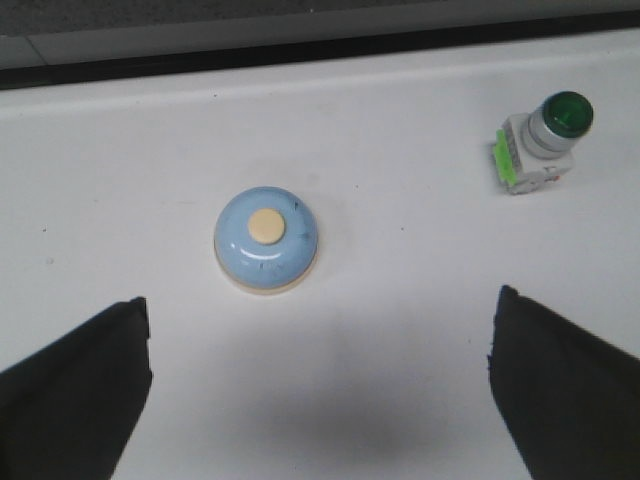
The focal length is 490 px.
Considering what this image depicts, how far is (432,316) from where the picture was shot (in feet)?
0.980

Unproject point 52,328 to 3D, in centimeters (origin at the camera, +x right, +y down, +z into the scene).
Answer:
(-15.2, 6.3, 28.1)

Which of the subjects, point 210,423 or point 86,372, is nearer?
point 86,372

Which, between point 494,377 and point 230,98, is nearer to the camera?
point 494,377

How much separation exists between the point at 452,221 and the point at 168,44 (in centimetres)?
21.6

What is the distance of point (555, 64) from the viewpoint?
0.358m

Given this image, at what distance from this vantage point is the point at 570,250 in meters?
0.316

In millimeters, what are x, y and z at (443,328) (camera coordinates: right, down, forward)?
(74, 67, 297)

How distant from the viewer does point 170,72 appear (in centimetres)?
33.9

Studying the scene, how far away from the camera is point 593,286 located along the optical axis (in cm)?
30.9

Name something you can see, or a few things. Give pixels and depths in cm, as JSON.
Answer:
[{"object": "bell", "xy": [266, 241], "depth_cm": 26.5}]

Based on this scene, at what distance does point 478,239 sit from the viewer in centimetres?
31.5

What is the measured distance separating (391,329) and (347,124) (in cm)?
13.9

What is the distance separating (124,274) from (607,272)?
0.979ft

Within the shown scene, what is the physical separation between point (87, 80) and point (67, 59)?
0.060 feet

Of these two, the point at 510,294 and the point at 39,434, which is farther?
the point at 510,294

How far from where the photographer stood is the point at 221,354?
28.4cm

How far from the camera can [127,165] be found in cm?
31.4
